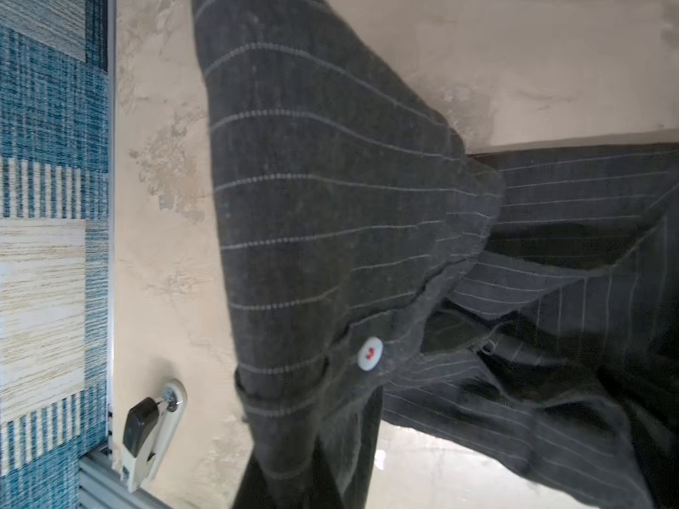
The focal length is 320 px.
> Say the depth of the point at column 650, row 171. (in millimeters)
232 mm
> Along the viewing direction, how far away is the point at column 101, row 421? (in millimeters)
494 mm
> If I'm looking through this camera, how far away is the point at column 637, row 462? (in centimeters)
21.6 cm
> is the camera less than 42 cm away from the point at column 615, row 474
yes
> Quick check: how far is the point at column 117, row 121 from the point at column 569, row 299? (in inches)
19.8 in
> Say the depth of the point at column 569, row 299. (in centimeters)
24.2 cm
